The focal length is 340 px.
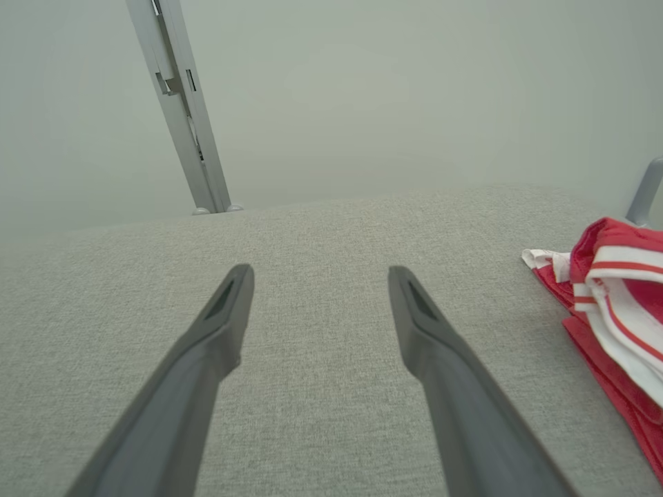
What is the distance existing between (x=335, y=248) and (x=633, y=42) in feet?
2.398

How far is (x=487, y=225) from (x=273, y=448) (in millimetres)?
277

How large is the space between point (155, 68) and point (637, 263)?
67.4cm

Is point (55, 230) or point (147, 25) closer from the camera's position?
point (147, 25)

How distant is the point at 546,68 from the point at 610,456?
0.685 meters

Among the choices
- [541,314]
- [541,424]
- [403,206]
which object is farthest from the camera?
[403,206]

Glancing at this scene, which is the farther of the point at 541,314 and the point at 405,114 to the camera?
the point at 405,114

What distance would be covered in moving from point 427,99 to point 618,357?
57.1 centimetres

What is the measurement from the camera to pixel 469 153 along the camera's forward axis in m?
0.702

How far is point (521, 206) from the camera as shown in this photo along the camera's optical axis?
0.373 m

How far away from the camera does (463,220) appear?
13.79 inches

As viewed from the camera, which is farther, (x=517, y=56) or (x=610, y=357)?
(x=517, y=56)

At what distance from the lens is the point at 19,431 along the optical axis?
18.3cm

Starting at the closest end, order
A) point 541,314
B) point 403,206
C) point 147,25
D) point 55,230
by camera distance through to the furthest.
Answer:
1. point 541,314
2. point 403,206
3. point 147,25
4. point 55,230

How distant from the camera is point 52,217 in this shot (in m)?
0.670

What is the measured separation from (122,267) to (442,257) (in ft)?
0.975

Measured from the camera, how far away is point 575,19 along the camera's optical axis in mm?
595

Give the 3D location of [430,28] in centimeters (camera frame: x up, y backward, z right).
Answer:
(37.4, -57.8, 16.8)

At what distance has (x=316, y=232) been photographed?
346mm

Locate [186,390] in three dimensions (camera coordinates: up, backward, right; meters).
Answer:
(-0.028, -0.065, -0.029)

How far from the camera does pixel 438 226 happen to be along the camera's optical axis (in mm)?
342

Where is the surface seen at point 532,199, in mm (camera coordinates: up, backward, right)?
(55, -390, 223)

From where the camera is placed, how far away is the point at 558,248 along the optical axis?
0.304m
